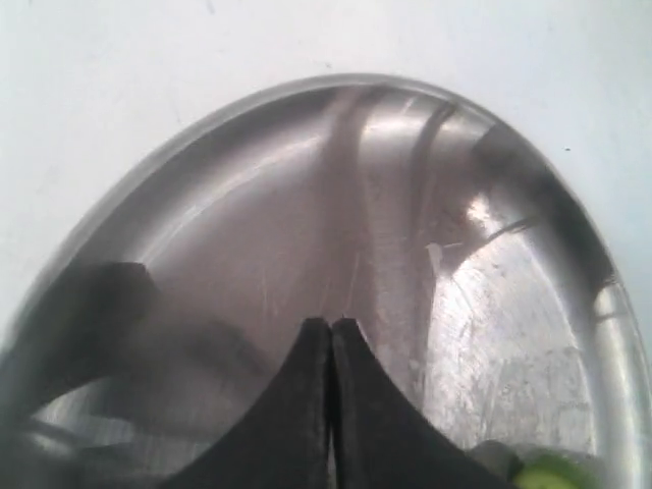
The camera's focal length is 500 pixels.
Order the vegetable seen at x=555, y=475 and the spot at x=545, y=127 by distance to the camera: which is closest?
The vegetable seen at x=555, y=475.
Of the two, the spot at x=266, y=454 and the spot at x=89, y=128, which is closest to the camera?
The spot at x=266, y=454.
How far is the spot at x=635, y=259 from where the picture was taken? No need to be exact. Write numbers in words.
Eleven inches.
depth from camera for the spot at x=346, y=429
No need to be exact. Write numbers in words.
Three inches.
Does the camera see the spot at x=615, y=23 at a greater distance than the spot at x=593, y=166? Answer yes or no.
Yes.
